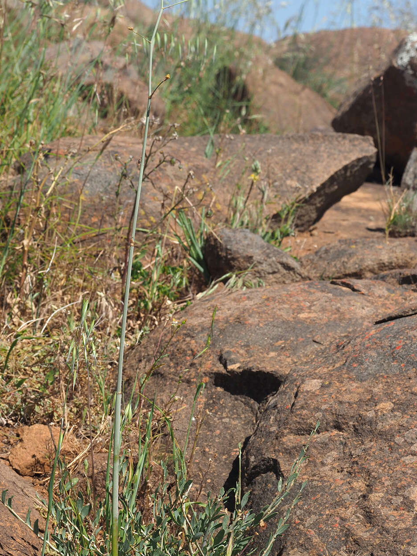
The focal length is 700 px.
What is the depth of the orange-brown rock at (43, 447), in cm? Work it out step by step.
Edge pixels: (10, 450), (79, 450)
Real size ≈ 25.5 cm
Apparent size = 79 − 10 = 69 px
Depth = focal length × real size / apparent size = 700 × 25.5 / 69 = 258.7 cm
